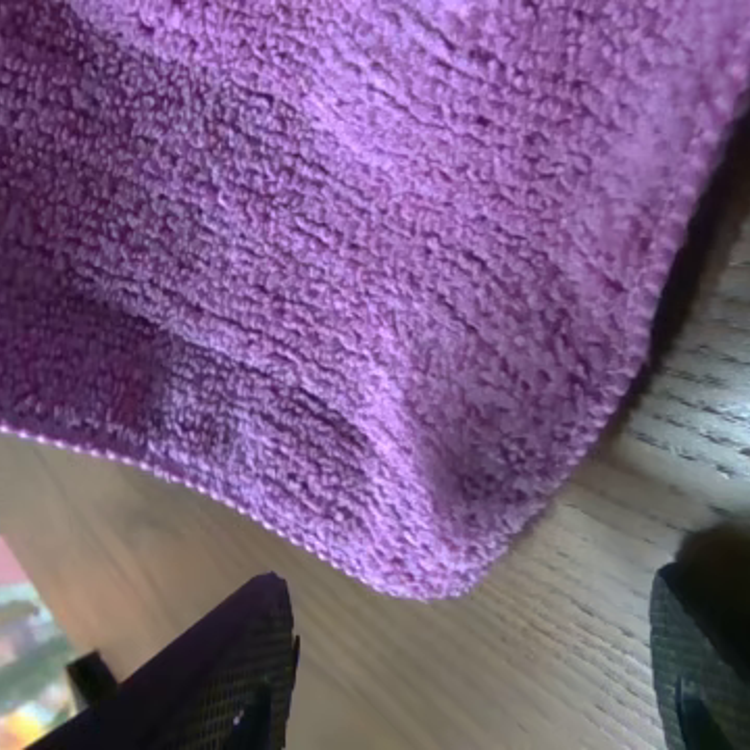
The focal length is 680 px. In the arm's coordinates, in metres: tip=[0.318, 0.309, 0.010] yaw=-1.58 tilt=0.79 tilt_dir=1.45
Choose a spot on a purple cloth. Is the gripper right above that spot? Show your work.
Purple cloth: at (242, 242)
Where the gripper would land: (542, 563)
Offset right in the image ≈ -0.062 m
Offset up in the image ≈ 0.044 m
Image right, in the arm's axes = (cos(yaw), sin(yaw)) = (cos(-1.58), sin(-1.58)) = (-0.009, -1.000)
Image up, in the arm's axes = (-sin(yaw), cos(yaw)) = (1.000, -0.009)
Move = offset right · image right + offset up · image up = -0.062 · (-0.009, -1.000) + 0.044 · (1.000, -0.009) = (0.045, 0.062) m
Goal = tip + move = (0.318, 0.309) + (0.045, 0.062) = (0.363, 0.371) m
Length of the move = √(0.045² + 0.062²) = 0.077 m
Lined up (within 0.02 m)? 0.077 ≥ 0.02, so no
